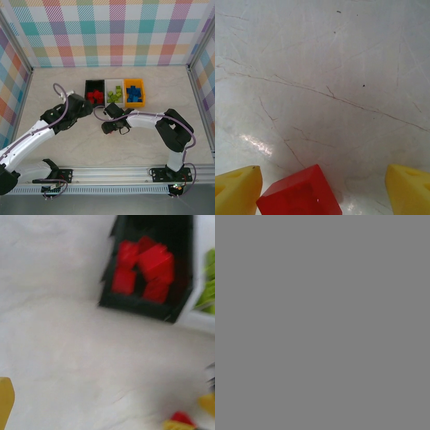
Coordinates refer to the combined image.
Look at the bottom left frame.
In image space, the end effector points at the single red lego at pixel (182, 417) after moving down.
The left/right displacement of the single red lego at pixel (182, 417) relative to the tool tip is 3.7 in to the right.
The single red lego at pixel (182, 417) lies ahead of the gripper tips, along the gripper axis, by 4.6 in.
